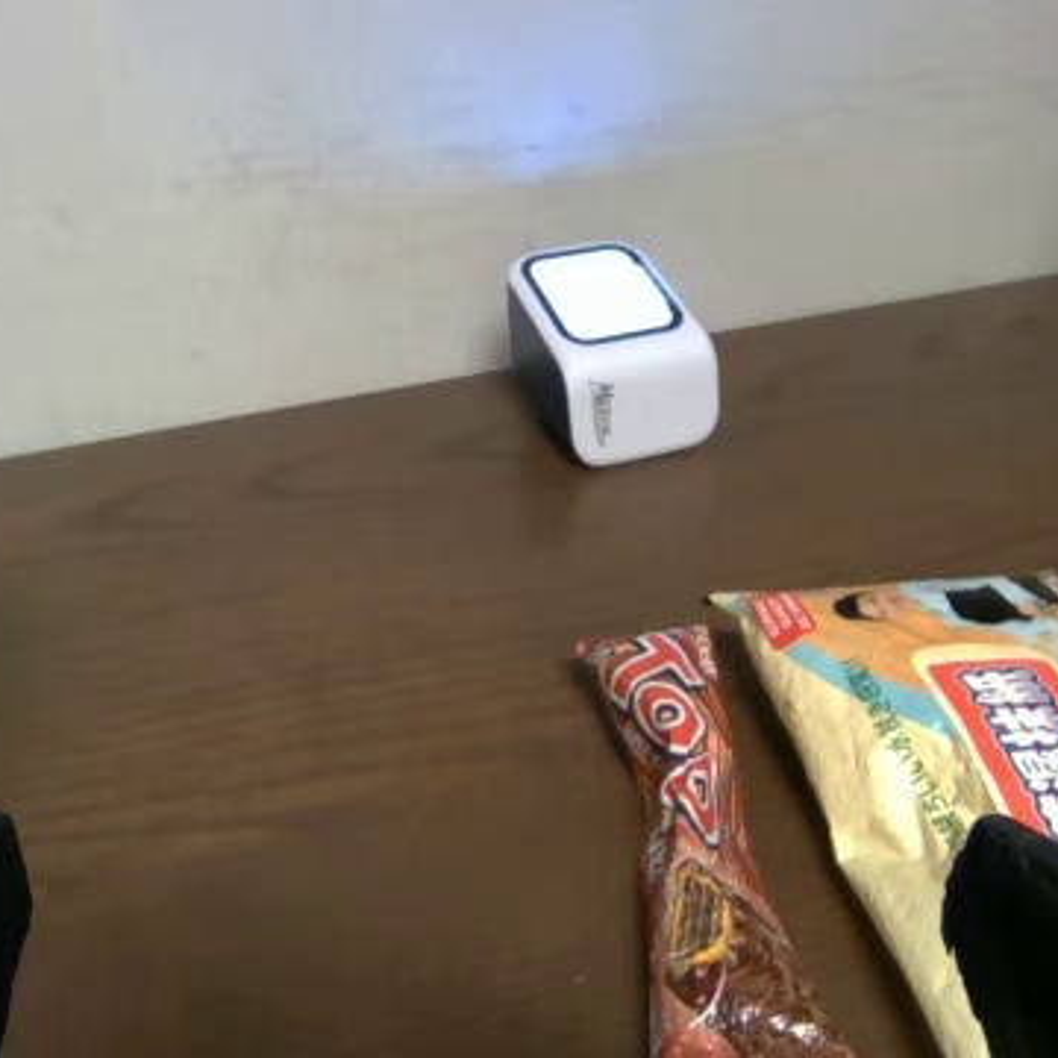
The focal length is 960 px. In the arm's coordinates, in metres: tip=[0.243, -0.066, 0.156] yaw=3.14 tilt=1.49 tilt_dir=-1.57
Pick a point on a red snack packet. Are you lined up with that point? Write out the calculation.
Red snack packet: at (739, 1003)
Where the gripper would land if lowered vertically: below the image
Offset right in the image ≈ 0.057 m
Offset up in the image ≈ 0.078 m
Image right, in the arm's axes = (cos(yaw), sin(yaw)) = (cos(3.14), sin(3.14)) = (-1.000, 0.002)
Image up, in the arm's axes = (-sin(yaw), cos(yaw)) = (-0.002, -1.000)
Move = offset right × image right + offset up × image up = 0.057 × (-1.000, 0.002) + 0.078 × (-0.002, -1.000) = (-0.057, -0.078) m
Target = tip + move = (0.243, -0.066) + (-0.057, -0.078) = (0.186, -0.144) m
Distance to move = √((-0.057)² + (-0.078)²) = 0.097 m
Lined up (within 0.02 m)? 0.097 ≥ 0.02, so no
